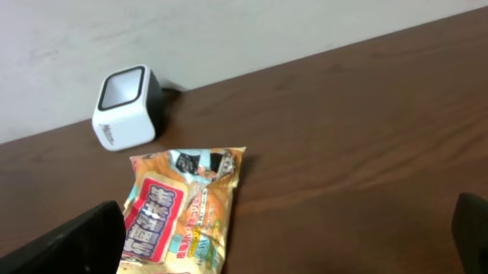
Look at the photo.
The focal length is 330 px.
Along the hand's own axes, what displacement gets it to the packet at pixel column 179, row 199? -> Left: 9.8 cm, down: 13.9 cm and forward: 17.6 cm
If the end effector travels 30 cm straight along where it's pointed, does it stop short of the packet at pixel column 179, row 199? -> No
